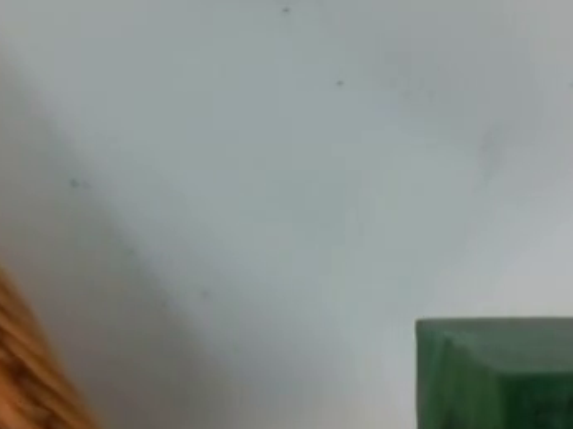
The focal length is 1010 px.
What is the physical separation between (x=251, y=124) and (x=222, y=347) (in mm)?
71

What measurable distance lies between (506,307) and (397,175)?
52 millimetres

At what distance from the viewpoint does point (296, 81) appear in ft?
1.055

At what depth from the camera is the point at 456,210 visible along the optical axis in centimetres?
31.1

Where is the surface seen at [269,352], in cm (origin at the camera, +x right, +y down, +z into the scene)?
(-0.5, 4.2, 30.4)

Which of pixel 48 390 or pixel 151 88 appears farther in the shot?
pixel 151 88

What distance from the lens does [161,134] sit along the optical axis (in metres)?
0.319

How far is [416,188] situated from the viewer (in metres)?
0.313

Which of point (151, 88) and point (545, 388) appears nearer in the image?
point (545, 388)

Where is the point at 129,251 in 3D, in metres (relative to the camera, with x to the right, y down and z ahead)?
(-0.049, 0.012, 0.312)

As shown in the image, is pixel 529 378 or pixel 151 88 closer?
pixel 529 378

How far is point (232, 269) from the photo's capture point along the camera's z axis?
31.0 cm

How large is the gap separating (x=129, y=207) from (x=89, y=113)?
1.32 inches

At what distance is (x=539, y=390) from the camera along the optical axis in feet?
0.311

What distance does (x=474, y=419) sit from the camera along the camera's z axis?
105mm

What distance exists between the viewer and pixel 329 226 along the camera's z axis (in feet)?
1.022

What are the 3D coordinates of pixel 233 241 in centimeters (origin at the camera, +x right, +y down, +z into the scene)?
(-1.6, 0.8, 31.2)

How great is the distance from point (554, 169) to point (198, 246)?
112 millimetres

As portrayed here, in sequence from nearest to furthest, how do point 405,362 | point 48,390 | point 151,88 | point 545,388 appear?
point 545,388 → point 48,390 → point 405,362 → point 151,88

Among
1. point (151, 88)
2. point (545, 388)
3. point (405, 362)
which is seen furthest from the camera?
point (151, 88)

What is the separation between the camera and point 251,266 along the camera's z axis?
0.310 metres

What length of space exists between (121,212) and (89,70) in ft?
0.157

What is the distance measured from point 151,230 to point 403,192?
0.079m
